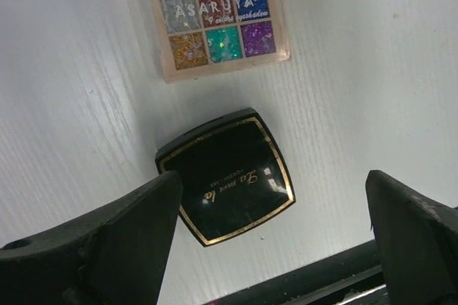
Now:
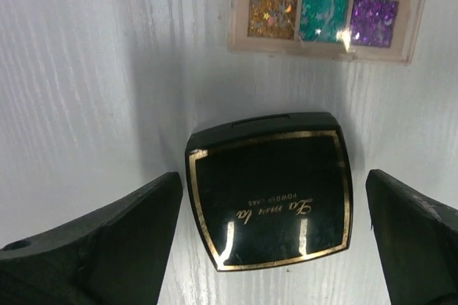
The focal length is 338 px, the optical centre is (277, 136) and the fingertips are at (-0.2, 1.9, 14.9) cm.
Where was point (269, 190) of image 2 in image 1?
[222, 172]
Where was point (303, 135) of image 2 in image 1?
[233, 125]
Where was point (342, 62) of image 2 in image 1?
[247, 70]
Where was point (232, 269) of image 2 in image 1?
[215, 242]
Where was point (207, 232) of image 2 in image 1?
[187, 216]
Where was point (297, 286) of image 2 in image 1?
[272, 246]
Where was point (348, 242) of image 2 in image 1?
[293, 196]
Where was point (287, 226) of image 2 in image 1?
[244, 196]
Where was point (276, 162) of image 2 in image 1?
[220, 150]
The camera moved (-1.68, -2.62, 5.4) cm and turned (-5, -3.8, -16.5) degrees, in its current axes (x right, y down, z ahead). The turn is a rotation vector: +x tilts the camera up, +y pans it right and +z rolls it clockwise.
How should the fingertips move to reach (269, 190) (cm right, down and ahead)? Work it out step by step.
Match in image 1: (222, 172)
Lens distortion: small
With the camera's turn undone = (222, 172) rotated by (5, 3.8, 16.5) degrees = (241, 129)
Shift in y = 129 - 190 = -61 px
Pixels from centre = 129 - 136 = -7 px
Depth = (focal length × move down - pixels from centre × move ahead) / shift = (338 × (-2.62) - (-7) × 5.4) / (-61) = (-885.56 - (-37.8)) / (-61) = -847.76 / (-61) = 13.9 cm
Right of the camera = (x - centre x) × depth / focal length = (269 - 277) × 13.9 / 338 = -0.3 cm
Down from the camera = (y - centre y) × depth / focal length = (190 - 136) × 13.9 / 338 = 2.2 cm
Offset = (right, down, depth) - fingertips = (-0.3, 2.2, 13.9) - (-0.2, 1.9, 14.9) = (-0.1, 0.3, -1.0) cm
Between the fingers? yes
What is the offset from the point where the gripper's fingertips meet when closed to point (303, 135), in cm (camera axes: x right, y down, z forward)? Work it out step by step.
Match in image 1: (233, 125)
Lens distortion: small
With the camera's turn undone = (233, 125) rotated by (5, 3.8, 16.5) degrees = (264, 87)
Shift in y = 87 - 135 = -48 px
Pixels from centre = 87 - 136 = -49 px
Depth = (focal length × move down - pixels from centre × move ahead) / shift = (338 × (-2.62) - (-49) × 5.4) / (-48) = (-885.56 - (-264.6)) / (-48) = -620.96 / (-48) = 12.9 cm
Right of the camera = (x - centre x) × depth / focal length = (303 - 277) × 12.9 / 338 = 1.0 cm
Down from the camera = (y - centre y) × depth / focal length = (135 - 136) × 12.9 / 338 = 0.0 cm
Offset = (right, down, depth) - fingertips = (1.0, 0.0, 12.9) - (-0.2, 1.9, 14.9) = (1.2, -1.9, -2.0) cm
Between the fingers? no
